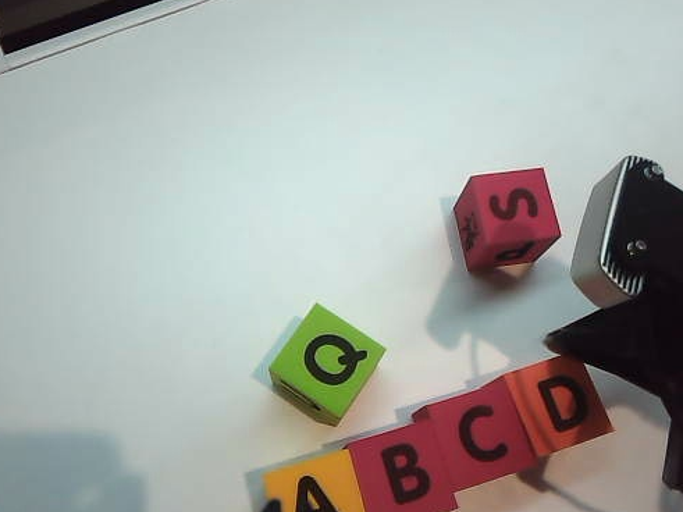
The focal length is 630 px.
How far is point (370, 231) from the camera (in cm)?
45.3
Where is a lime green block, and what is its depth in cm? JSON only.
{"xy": [326, 362], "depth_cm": 37.1}
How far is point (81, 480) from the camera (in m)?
0.387
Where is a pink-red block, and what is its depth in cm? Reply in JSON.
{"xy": [505, 220], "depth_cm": 40.8}
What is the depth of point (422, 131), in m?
0.483
